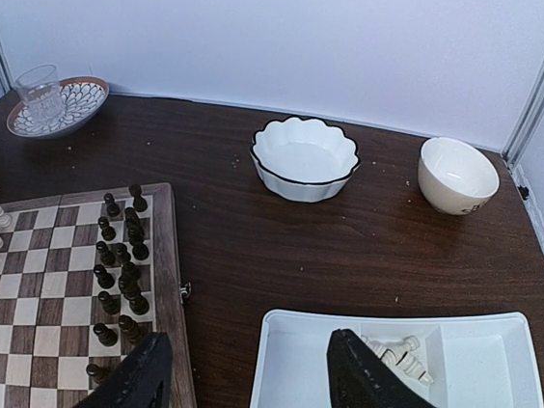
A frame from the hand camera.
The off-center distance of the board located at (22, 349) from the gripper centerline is 20.6 centimeters left.
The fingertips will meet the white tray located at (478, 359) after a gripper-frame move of 23.2 centimeters right, 17.6 centimeters down and 7.7 centimeters forward.
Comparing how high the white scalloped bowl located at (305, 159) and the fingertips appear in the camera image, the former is higher.
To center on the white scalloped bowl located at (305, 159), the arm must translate right.
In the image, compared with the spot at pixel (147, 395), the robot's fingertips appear higher.
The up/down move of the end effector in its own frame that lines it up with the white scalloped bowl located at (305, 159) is 7.4 centimeters down.
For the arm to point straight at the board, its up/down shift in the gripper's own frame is 15.0 centimeters down.
